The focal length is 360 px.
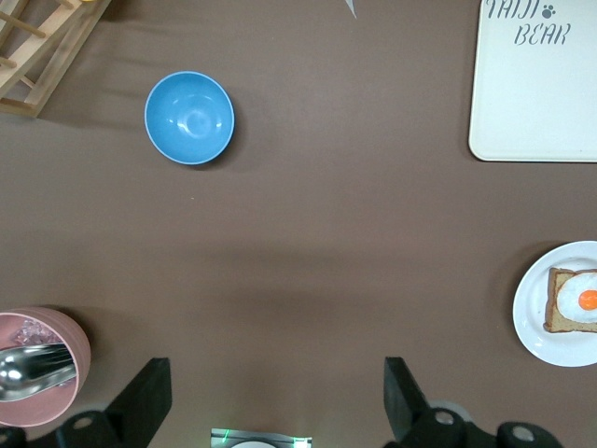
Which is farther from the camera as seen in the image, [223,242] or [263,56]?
[223,242]

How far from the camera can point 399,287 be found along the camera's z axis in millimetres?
632

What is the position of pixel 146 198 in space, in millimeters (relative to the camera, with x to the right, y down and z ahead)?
(-263, -51, 612)

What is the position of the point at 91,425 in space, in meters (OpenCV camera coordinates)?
(-0.060, 0.056, 0.102)

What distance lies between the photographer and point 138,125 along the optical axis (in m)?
0.592

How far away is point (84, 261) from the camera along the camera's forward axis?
633 mm

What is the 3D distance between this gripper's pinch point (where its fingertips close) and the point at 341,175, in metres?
0.468

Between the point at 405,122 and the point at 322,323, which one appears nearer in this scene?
the point at 405,122

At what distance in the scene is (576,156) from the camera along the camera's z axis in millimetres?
586

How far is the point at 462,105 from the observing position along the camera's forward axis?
1.895 ft

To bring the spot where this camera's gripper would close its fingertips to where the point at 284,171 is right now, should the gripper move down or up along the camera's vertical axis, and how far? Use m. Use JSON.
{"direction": "up", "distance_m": 0.157}

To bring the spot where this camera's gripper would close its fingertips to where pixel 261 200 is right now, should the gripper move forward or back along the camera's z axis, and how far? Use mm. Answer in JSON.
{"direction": "forward", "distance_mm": 445}

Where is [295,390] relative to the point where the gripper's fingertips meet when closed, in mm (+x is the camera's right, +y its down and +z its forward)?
(-1, 240, 505)

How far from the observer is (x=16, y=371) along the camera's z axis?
0.587 meters

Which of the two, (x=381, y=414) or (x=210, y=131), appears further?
(x=381, y=414)

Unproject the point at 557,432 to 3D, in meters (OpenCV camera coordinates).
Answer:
(0.480, 0.384, 0.674)

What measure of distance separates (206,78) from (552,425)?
86.0 cm

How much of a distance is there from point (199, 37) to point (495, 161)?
1.699 ft

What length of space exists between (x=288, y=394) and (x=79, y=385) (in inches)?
13.94

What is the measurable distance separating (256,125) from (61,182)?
0.348 meters

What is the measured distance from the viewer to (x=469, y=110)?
57.9cm

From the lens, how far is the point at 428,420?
0.339 ft

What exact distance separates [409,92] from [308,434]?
64.0cm

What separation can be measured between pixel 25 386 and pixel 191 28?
25.41 inches

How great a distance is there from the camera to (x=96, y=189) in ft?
2.004
